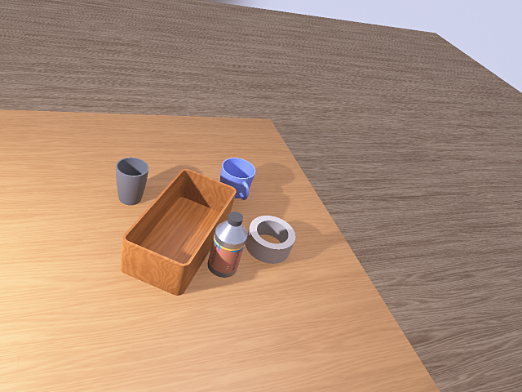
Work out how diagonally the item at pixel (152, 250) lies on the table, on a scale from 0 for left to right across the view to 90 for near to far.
72°

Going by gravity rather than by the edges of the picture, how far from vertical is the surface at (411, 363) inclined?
90°

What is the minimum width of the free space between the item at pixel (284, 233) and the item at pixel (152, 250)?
6 cm

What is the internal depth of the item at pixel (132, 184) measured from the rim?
9 cm

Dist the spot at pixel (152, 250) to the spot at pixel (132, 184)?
16 cm

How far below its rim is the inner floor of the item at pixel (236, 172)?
7 cm

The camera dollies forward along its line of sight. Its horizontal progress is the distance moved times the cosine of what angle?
38°

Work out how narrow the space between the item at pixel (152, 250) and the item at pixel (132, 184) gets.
6 cm

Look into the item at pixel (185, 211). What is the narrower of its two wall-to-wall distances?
13 cm

